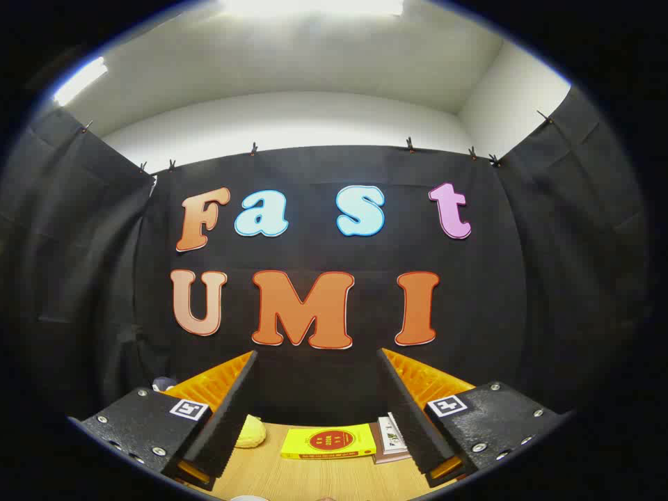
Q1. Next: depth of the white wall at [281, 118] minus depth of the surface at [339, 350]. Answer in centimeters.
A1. 70.5 centimeters

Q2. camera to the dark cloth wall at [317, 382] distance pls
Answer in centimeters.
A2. 66.4 centimeters

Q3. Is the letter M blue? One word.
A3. No

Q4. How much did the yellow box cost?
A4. I can't tell the yellow box's price from the photo.

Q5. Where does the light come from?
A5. Bright lights on the ceiling light the scene.

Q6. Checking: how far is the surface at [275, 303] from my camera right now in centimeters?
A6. 75.9 centimeters

